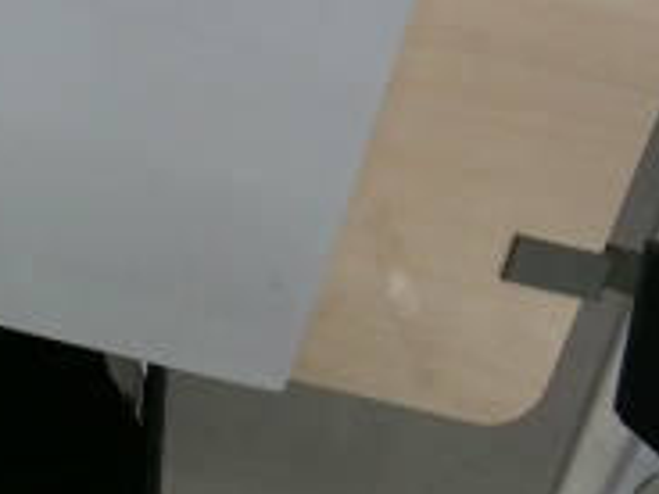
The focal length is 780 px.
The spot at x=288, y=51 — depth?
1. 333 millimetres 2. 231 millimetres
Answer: 1
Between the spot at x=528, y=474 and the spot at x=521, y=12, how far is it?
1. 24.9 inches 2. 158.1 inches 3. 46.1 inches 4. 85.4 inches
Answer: 3
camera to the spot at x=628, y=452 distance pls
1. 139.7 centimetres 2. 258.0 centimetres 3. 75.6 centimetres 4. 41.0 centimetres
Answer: 1
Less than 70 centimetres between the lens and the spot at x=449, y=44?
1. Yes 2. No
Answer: 1
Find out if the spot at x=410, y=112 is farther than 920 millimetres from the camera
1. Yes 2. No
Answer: 2
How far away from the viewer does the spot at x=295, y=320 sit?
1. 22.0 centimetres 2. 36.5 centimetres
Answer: 2
